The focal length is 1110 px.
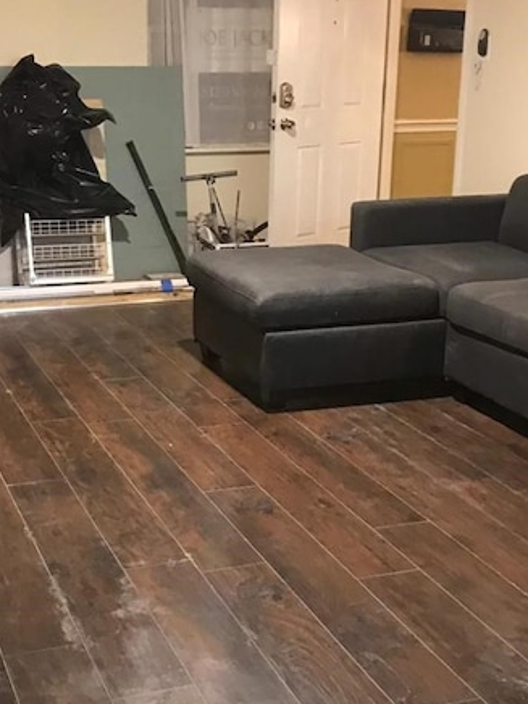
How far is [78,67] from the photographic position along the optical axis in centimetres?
603

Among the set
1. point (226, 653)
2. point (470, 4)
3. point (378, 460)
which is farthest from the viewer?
point (470, 4)

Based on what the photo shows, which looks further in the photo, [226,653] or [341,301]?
[341,301]

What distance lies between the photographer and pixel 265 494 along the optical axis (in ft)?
11.3

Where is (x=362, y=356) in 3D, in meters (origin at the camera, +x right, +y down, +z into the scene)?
(0.38, 0.02, 4.27)

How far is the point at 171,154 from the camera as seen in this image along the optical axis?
20.6 ft

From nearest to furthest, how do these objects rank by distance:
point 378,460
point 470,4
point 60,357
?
point 378,460, point 60,357, point 470,4

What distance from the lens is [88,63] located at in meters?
6.06

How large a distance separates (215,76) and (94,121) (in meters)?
1.08

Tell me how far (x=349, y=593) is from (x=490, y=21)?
372 cm

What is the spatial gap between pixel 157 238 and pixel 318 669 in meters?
4.10

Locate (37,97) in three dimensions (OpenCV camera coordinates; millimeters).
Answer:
(-1170, -1313, 5711)

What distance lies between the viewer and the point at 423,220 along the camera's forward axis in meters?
5.06

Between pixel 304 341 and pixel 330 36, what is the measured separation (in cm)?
261

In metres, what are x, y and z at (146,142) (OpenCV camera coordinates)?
(-0.66, -1.17, 6.20)

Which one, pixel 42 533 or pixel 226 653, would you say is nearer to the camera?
pixel 226 653

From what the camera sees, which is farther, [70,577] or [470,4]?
[470,4]

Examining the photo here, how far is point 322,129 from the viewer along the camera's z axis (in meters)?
6.24

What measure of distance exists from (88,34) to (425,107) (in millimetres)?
2236

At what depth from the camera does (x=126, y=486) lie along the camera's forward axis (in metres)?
3.46

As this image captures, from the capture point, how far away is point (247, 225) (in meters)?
6.73

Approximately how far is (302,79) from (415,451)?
289 cm

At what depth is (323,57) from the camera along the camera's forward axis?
614cm
